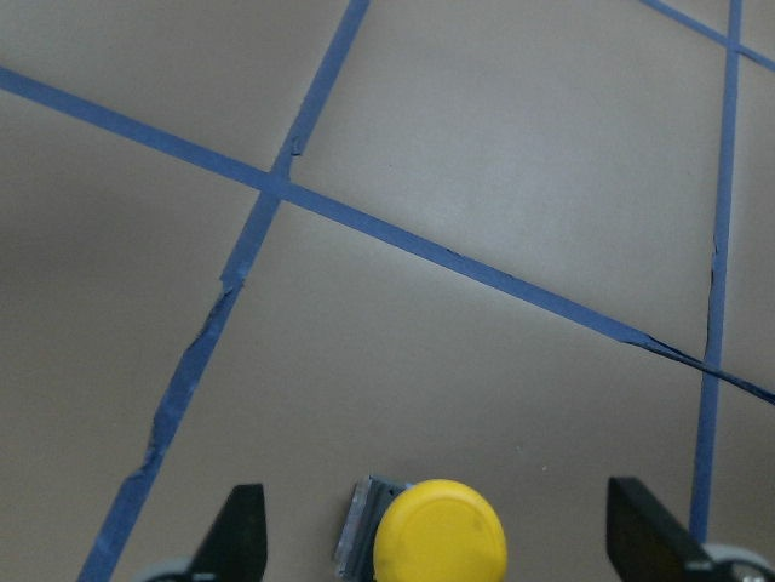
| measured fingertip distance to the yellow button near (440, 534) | 1.1 cm |
